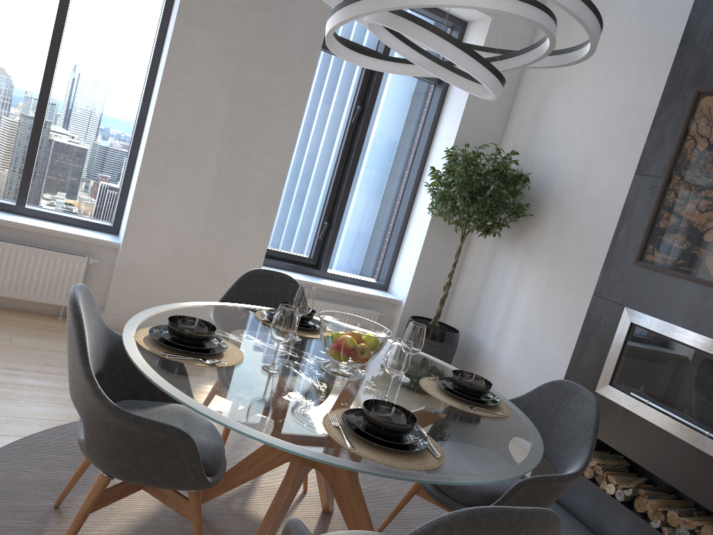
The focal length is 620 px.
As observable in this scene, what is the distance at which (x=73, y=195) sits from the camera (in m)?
4.42

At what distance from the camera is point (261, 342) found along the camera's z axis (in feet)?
7.57

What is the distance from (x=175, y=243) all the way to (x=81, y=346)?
8.75 ft

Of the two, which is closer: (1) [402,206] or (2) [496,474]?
(2) [496,474]

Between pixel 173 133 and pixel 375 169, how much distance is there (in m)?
1.83

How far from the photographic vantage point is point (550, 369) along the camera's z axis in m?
4.25

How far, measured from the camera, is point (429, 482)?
156 centimetres

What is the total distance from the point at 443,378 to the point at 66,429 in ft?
5.66

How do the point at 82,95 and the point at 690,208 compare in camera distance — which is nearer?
the point at 690,208

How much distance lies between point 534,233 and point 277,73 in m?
2.22

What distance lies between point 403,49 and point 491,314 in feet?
9.84

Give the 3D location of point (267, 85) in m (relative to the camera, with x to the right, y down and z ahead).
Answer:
(-0.63, -1.28, 4.33)

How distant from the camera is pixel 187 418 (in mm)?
2175

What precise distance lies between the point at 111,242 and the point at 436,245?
2.56 m

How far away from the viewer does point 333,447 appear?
1587 millimetres

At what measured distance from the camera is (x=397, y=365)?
1.97 m

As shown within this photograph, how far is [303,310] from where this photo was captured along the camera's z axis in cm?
244

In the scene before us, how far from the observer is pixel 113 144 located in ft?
14.6

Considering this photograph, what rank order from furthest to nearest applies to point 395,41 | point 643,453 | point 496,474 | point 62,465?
1. point 643,453
2. point 62,465
3. point 395,41
4. point 496,474

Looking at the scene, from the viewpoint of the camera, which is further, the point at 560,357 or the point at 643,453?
the point at 560,357

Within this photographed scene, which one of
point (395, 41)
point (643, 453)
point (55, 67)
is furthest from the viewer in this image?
point (55, 67)

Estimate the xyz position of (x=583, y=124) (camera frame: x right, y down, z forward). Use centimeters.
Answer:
(163, -103, 443)

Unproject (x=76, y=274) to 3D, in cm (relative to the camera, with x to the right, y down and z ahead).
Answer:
(-189, 5, 415)
